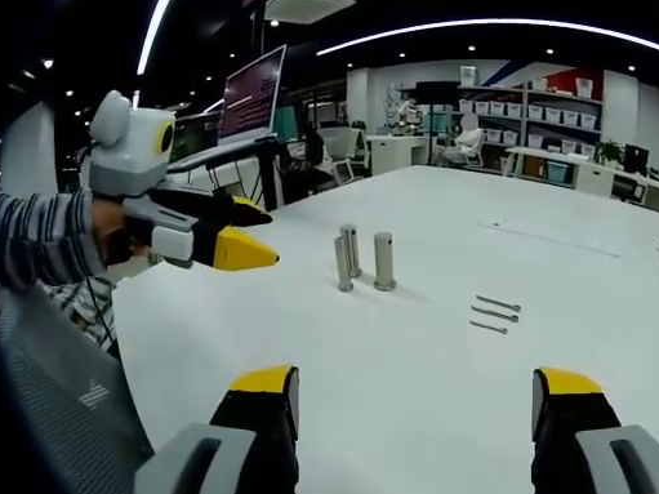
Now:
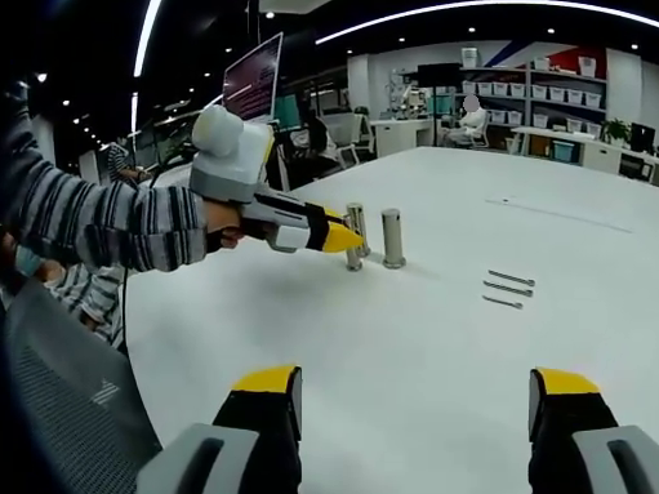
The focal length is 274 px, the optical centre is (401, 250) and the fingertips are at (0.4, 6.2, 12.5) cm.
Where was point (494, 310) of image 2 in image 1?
[481, 335]
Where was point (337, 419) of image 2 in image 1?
[330, 435]
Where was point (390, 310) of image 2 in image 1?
[379, 331]
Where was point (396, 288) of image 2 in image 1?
[386, 310]
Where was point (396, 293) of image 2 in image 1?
[386, 315]
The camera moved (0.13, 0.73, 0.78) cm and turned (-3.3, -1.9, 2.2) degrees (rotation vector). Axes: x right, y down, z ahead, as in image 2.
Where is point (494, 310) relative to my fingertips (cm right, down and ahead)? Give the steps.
In image 1: (481, 335)
Lens distortion: small
Corrected for the turn = (481, 335) rotated by (3.3, 1.9, -2.2) degrees = (493, 316)
Shift in y = 316 - 310 = 6 px, too small to triangulate
Depth: about 23.5 cm
Right of the camera: about 8.5 cm
Down from the camera: about 5.4 cm
Offset = (right, down, depth) - fingertips = (8.5, 5.4, 23.5) - (0.4, 6.2, 12.5) = (8.1, -0.8, 11.0) cm
Is that point where the fingertips would close? no
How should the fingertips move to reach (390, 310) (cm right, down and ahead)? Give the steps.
In image 1: (379, 331)
Lens distortion: small
Corrected for the turn = (379, 331) rotated by (3.3, 1.9, -2.2) degrees = (391, 315)
Shift in y = 315 - 310 = 5 px, too small to triangulate
Depth: about 24.4 cm
Right of the camera = (x - centre x) * depth / focal length = (390 - 401) * 24.4 / 274 = -1.0 cm
Down from the camera = (y - centre y) * depth / focal length = (310 - 250) * 24.4 / 274 = 5.3 cm
Offset = (right, down, depth) - fingertips = (-1.0, 5.3, 24.4) - (0.4, 6.2, 12.5) = (-1.4, -0.9, 11.9) cm
Is that point where the fingertips would close? no
